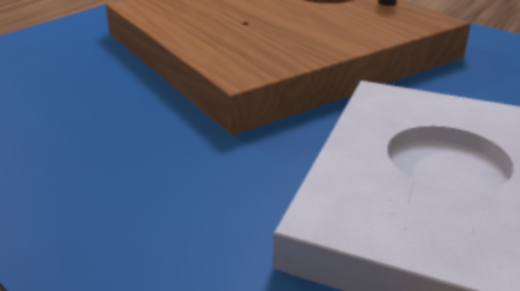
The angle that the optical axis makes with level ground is 33 deg.
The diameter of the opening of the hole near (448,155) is 42mm.
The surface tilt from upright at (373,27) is 90 deg.
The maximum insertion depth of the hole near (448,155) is 7mm.
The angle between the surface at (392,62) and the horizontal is 90 deg.
